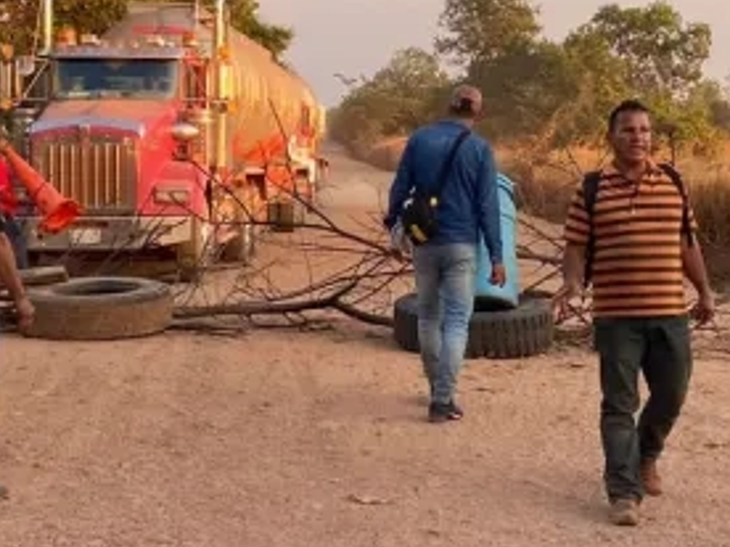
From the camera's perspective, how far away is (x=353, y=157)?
6842cm

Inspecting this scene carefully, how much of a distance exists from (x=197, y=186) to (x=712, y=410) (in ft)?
24.8

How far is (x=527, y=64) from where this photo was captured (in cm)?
5746

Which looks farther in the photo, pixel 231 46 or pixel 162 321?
pixel 231 46

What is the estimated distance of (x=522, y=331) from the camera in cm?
1057

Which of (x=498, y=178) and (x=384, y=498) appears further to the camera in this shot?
(x=498, y=178)

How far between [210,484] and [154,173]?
27.3 feet

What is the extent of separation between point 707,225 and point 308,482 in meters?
12.0

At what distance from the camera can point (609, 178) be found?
6.39 meters

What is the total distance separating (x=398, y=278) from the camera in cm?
1261

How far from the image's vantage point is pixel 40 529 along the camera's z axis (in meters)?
6.11

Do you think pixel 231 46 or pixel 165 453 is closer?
pixel 165 453

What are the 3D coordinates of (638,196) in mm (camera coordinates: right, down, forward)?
(1257, -354, 6299)

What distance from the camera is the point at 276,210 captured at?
22.4m

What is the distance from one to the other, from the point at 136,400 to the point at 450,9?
6104cm

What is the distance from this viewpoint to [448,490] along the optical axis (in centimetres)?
683

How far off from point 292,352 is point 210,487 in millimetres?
3993

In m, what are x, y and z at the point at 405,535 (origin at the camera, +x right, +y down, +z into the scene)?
(0.18, 1.13, 6.10)

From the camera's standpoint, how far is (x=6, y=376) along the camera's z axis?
9.71 metres

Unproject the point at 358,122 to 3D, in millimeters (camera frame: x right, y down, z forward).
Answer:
(-325, -7942, 72222)

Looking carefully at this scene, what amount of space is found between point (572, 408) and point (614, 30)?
44212mm

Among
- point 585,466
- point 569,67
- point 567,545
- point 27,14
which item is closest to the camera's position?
point 567,545

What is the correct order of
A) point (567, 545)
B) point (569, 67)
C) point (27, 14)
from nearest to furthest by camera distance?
point (567, 545) → point (27, 14) → point (569, 67)
